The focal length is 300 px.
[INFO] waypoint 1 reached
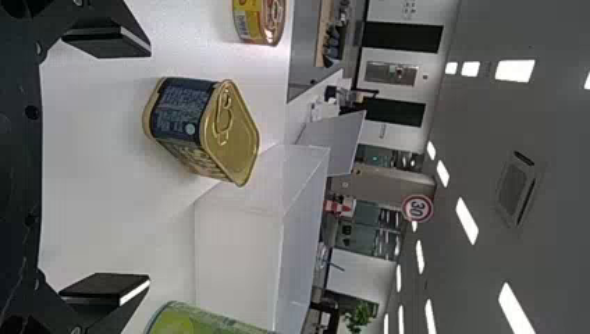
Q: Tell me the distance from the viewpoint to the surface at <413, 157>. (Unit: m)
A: 10.74
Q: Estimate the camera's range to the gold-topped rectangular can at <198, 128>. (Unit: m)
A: 0.19
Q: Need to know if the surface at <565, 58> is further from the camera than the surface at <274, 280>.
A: Yep.
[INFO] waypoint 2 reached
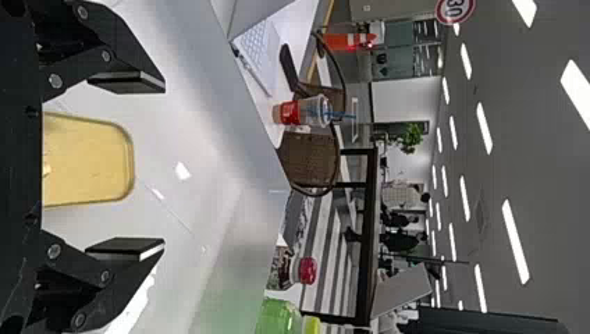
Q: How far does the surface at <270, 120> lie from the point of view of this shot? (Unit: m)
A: 0.91
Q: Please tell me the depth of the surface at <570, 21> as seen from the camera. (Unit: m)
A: 3.04
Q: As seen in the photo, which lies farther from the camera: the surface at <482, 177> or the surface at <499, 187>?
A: surface at <482, 177>
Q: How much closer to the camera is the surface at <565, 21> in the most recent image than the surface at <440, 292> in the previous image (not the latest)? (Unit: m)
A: 2.69
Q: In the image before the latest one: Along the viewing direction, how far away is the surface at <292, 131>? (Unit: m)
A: 1.03
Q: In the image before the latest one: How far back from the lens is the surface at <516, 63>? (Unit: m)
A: 4.37
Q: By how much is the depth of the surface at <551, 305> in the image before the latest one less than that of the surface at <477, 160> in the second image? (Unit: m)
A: 3.73
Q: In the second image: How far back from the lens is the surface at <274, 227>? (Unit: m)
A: 0.45
